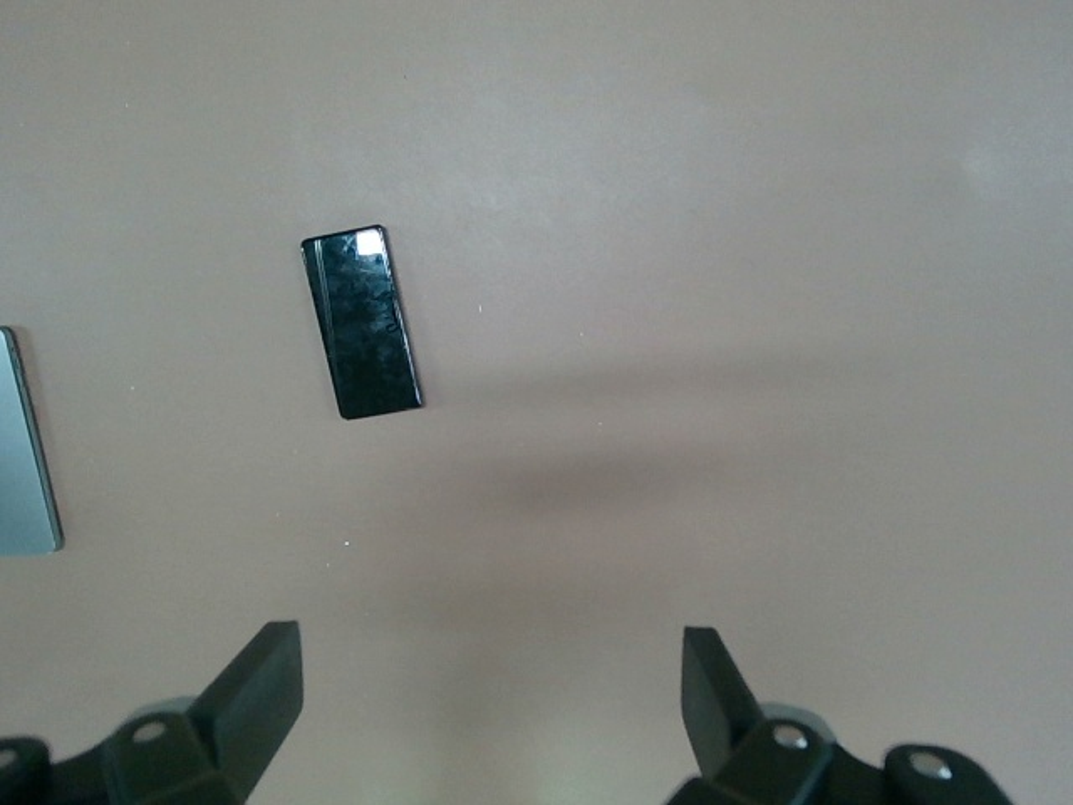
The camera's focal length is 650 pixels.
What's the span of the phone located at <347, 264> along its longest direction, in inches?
It measures roughly 6.2 inches.
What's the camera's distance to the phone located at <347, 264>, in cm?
Approximately 54.7 centimeters.
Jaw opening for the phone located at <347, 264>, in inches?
I'd estimate 2.8 inches.
